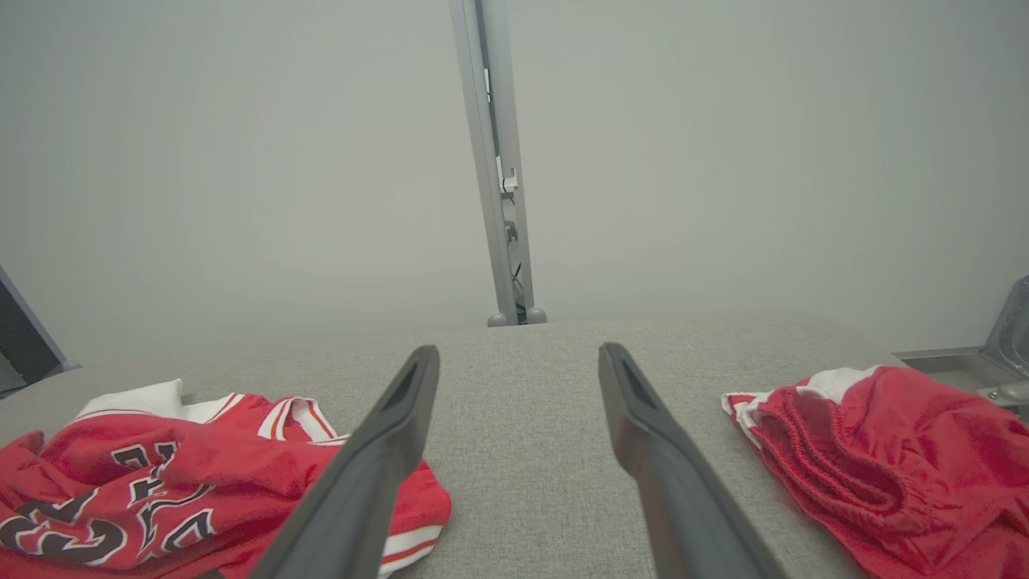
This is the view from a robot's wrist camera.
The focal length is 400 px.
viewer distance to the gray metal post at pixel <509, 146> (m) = 0.644
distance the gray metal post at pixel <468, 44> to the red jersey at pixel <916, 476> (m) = 0.677
